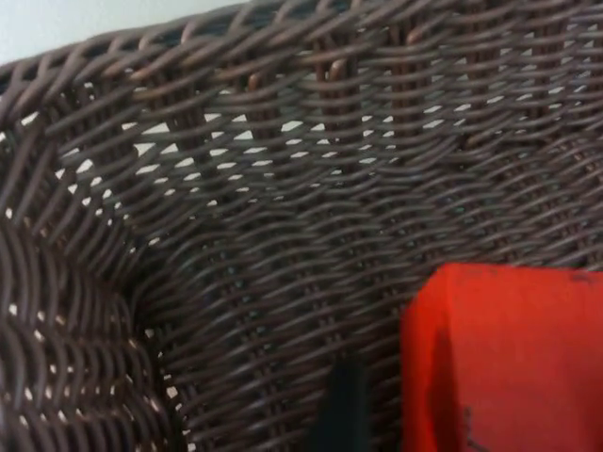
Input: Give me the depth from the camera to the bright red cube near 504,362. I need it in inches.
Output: 4.7
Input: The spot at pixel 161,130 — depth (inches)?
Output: 6.4
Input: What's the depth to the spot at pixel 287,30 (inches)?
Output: 6.0
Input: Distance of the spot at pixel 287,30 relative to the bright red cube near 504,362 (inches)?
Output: 3.9
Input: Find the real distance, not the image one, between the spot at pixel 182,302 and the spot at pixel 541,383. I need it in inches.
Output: 4.1
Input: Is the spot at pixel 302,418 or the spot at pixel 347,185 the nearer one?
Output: spot at pixel 302,418
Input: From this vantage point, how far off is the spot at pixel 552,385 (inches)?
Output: 4.6
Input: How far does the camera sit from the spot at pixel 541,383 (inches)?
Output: 4.6
